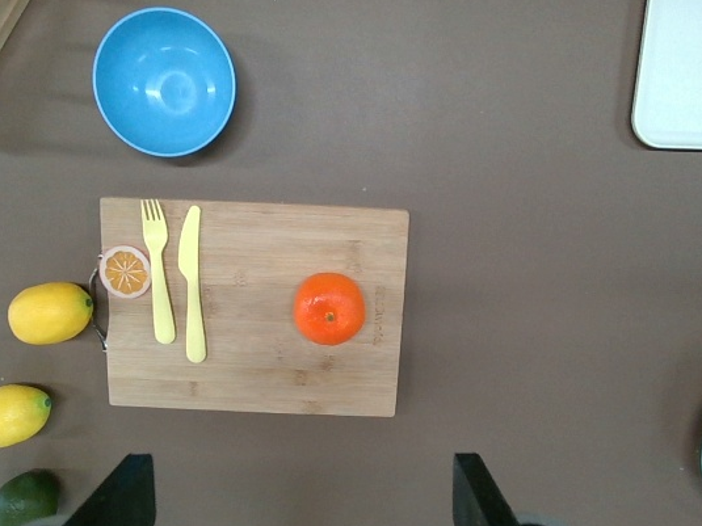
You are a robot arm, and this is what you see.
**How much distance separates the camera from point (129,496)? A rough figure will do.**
13 cm

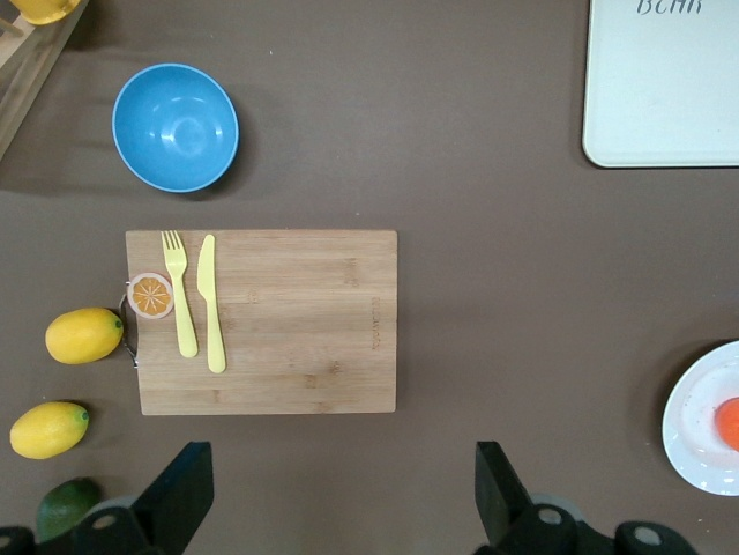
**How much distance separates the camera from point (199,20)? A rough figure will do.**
52 cm

